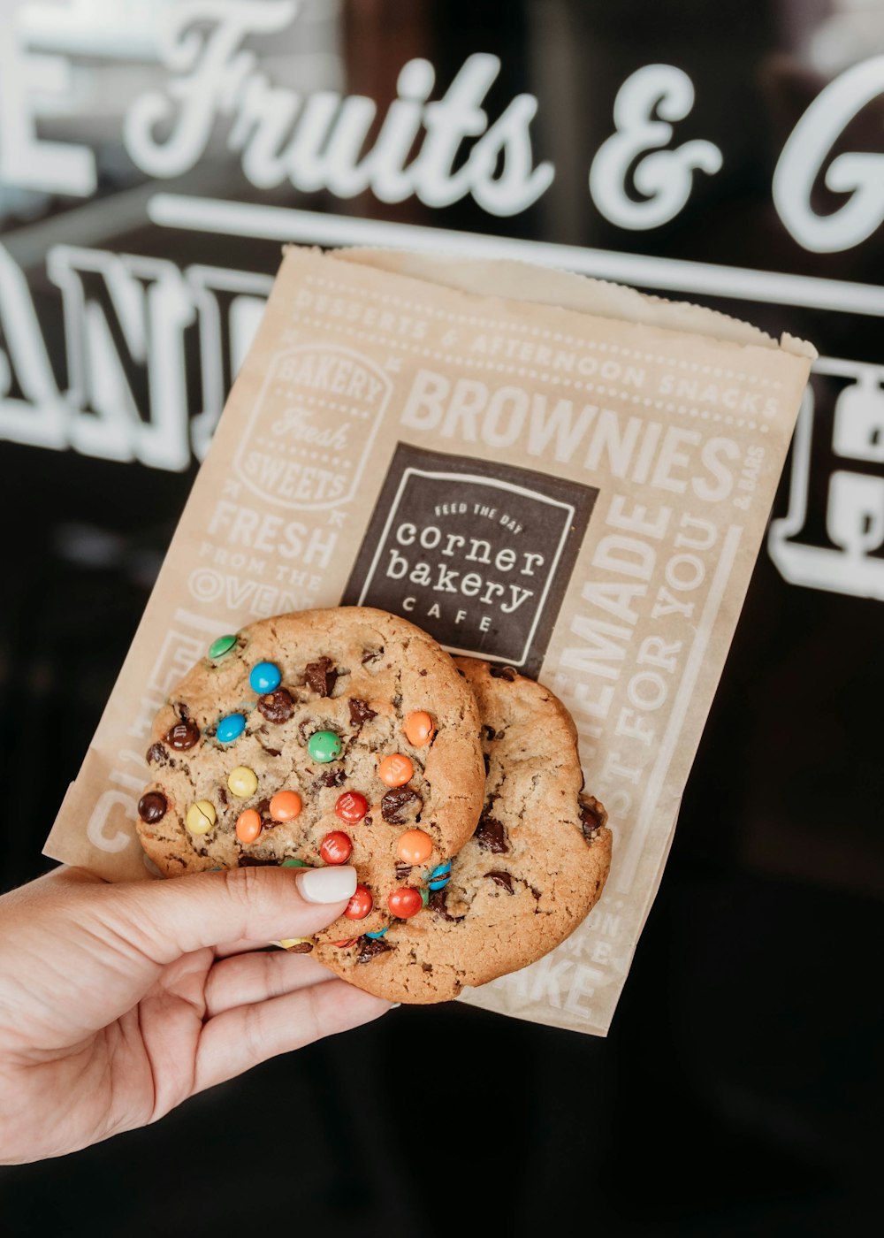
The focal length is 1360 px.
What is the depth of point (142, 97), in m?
0.458
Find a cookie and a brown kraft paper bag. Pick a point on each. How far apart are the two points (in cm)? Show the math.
Cookie: pixel (318, 755), depth: about 36.8 cm
Brown kraft paper bag: pixel (484, 532), depth: about 40.1 cm
Offset in the image plane: about 7.7 cm
Depth offset = 40.1 - 36.8 = 3.3 cm
Total distance = sqrt(offset in the image plane^2 + depth offset^2) = sqrt(7.7^2 + 3.3^2) = 8.4 cm
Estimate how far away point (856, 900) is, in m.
0.415
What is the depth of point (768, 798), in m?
0.417
